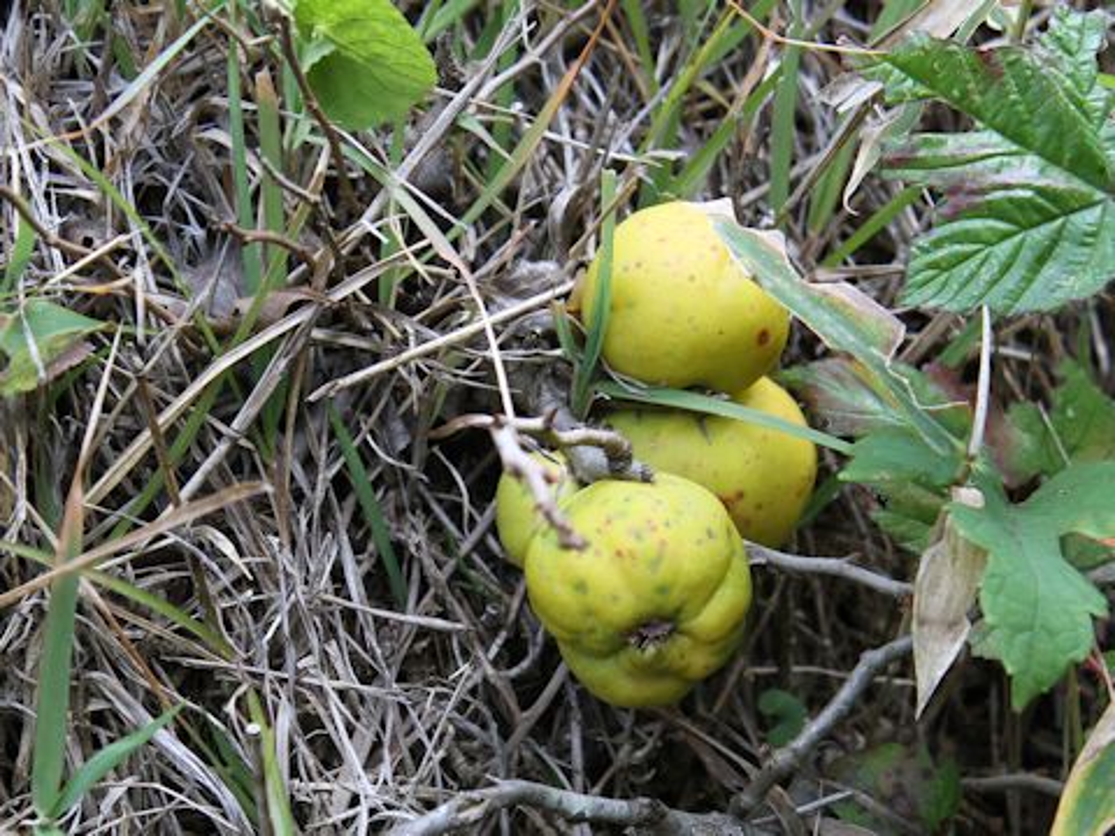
The real-world width of the small branch fork at (563, 440) is close to 19 millimetres.
The span of the brown twig at (818, 725) from edge to edge is 5 millimetres.
A ruler laid along the small branch fork at (563, 440) would read about 42 millimetres.
The width across the green grass blade at (56, 665) works out to 6 millimetres.
